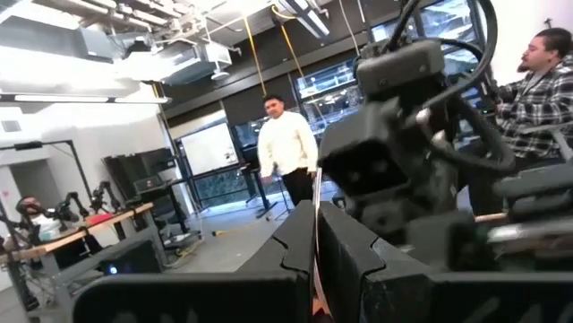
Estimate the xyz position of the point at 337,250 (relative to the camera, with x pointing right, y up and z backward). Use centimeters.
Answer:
(1.3, -2.3, -7.8)

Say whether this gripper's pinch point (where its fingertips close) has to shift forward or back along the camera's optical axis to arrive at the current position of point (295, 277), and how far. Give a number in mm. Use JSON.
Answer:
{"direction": "back", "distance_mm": 73}

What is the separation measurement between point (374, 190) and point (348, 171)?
0.02m

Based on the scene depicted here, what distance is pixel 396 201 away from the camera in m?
0.18

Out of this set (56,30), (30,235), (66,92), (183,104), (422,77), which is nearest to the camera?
(422,77)

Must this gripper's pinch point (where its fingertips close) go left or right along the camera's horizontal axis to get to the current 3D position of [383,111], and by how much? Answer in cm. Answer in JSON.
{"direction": "right", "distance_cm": 4.6}

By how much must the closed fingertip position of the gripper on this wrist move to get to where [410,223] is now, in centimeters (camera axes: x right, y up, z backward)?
(6.2, -1.6, -6.2)

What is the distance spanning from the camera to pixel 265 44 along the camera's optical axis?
14.976 feet

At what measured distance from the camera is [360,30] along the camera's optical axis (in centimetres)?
417.5

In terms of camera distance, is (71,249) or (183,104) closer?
(71,249)

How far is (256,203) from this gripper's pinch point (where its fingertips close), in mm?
5028

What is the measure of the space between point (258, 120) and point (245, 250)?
223.1 cm

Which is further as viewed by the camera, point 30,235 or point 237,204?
point 237,204

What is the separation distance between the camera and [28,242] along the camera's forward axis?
2.72 metres

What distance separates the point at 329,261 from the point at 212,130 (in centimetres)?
517.6

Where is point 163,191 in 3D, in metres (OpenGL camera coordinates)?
(-1.843, -0.397, -4.226)

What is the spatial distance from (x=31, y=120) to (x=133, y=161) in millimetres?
1300

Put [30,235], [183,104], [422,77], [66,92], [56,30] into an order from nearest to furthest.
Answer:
[422,77] → [30,235] → [56,30] → [66,92] → [183,104]

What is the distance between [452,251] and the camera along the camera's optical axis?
142 millimetres

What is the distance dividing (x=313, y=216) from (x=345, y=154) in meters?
0.09

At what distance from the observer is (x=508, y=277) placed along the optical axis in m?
0.04

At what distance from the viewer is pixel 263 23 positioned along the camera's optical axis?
4400mm

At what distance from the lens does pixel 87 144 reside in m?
4.02

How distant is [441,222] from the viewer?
5.98 inches

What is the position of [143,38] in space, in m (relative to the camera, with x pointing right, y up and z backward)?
(-1.929, 1.667, -3.805)

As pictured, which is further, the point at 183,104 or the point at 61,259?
the point at 183,104

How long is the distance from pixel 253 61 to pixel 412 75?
4.78m
